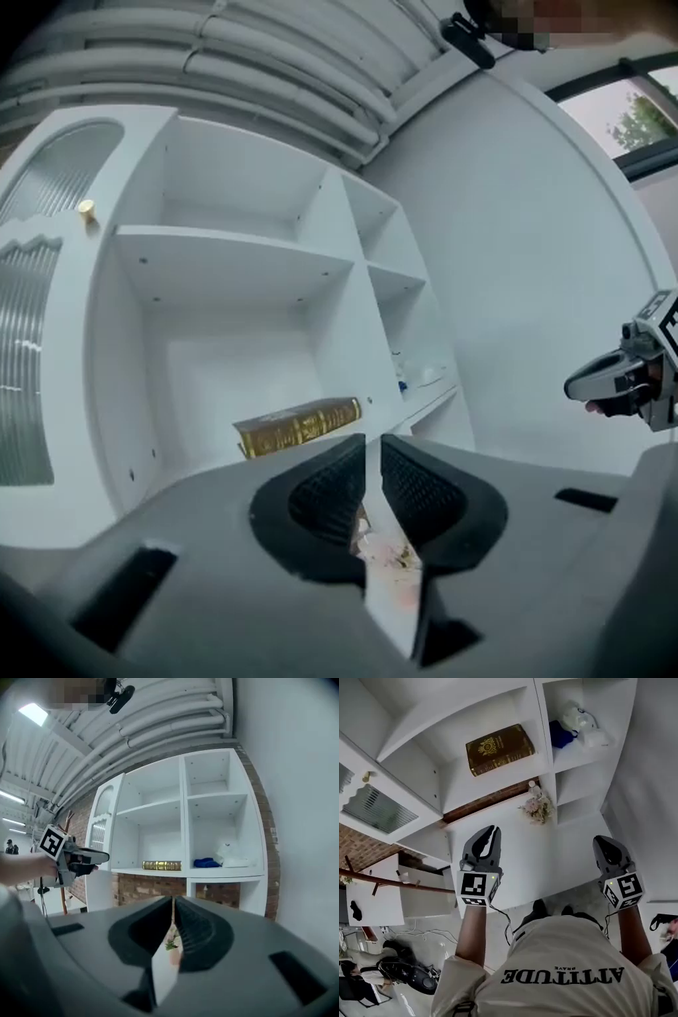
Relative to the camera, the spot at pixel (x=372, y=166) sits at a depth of 112cm.
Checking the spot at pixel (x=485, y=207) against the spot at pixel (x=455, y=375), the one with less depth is the spot at pixel (x=455, y=375).
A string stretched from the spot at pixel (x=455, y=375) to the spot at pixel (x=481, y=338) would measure 35cm.
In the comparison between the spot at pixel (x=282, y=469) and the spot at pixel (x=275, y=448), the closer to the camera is the spot at pixel (x=282, y=469).
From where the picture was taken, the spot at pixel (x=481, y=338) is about 71cm away.
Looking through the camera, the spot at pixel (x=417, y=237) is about 92cm away.
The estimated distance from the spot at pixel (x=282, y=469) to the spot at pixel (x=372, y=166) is 165cm.
